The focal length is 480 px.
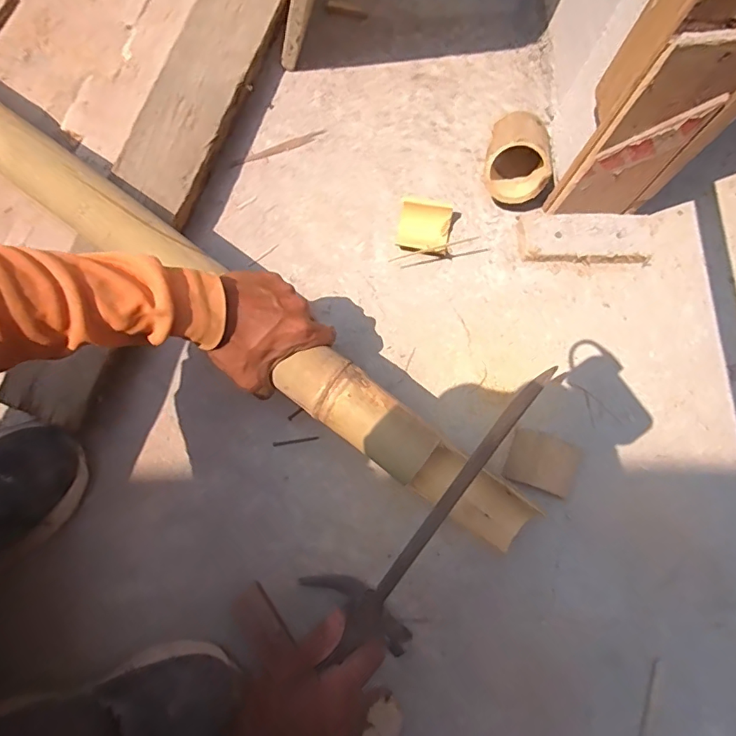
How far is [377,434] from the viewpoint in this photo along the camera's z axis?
1.395ft

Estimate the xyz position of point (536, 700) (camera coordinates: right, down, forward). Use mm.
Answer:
(172, 339, 489)

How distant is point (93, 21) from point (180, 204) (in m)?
0.325

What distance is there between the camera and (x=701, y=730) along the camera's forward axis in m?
0.490

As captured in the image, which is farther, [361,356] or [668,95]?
[361,356]

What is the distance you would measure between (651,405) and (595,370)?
0.074 m

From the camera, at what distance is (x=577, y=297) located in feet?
1.911

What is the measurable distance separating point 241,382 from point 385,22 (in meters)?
0.546

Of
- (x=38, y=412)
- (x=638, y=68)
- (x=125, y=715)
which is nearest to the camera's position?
(x=638, y=68)

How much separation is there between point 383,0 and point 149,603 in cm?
81.3

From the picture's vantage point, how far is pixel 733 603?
0.518 m

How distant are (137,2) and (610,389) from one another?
772 mm

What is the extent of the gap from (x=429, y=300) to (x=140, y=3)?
0.543 meters

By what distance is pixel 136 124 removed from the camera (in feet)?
1.806

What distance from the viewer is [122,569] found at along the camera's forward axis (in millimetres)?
531

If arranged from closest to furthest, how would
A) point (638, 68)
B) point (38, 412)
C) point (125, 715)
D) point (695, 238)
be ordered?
1. point (638, 68)
2. point (125, 715)
3. point (38, 412)
4. point (695, 238)

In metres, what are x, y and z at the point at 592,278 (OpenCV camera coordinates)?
(0.275, -0.110, 0.588)

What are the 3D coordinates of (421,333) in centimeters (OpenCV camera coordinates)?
(6.4, -4.2, 57.7)

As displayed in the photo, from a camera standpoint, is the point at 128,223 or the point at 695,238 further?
the point at 695,238

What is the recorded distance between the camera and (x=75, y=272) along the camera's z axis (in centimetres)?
32.1

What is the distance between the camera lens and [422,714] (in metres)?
0.489

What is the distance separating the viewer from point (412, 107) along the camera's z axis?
628mm

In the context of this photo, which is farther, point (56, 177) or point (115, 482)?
point (115, 482)
